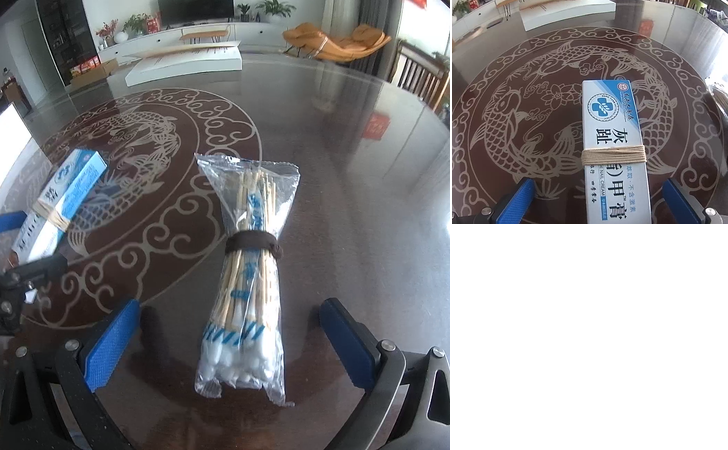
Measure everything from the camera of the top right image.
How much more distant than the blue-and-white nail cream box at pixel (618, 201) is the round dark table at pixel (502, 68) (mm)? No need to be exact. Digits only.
120
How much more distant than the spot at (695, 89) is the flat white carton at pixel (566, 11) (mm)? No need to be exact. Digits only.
103
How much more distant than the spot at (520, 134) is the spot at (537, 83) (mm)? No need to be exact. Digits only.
36
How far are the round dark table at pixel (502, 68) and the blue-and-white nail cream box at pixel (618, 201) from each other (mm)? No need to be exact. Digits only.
230
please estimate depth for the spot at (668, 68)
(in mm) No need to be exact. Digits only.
184
